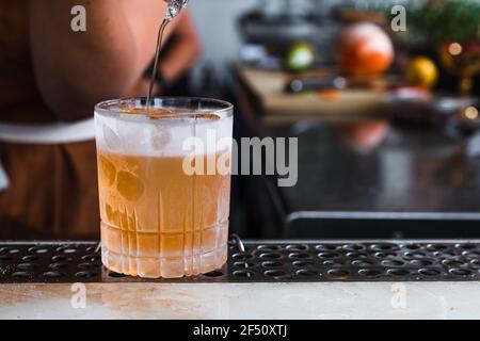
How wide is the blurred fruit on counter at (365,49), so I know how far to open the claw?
0.3 ft.
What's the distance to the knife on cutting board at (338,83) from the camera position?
5.7 ft.
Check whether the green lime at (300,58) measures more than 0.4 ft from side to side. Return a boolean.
False
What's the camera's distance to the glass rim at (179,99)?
3.2 ft.
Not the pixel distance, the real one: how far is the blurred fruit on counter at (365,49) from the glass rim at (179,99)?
2.9 ft.
